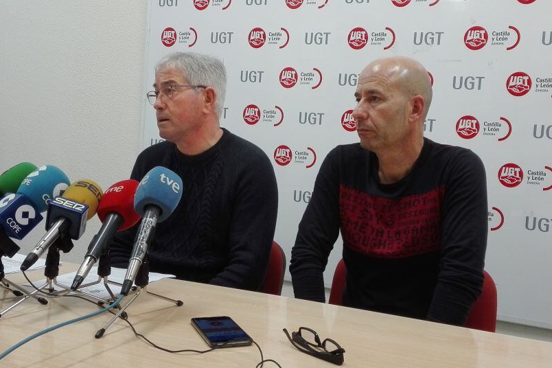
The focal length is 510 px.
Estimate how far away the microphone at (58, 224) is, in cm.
106.2
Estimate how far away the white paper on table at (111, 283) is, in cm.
141.9
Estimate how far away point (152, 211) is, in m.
1.101
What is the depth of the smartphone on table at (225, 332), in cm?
108.6
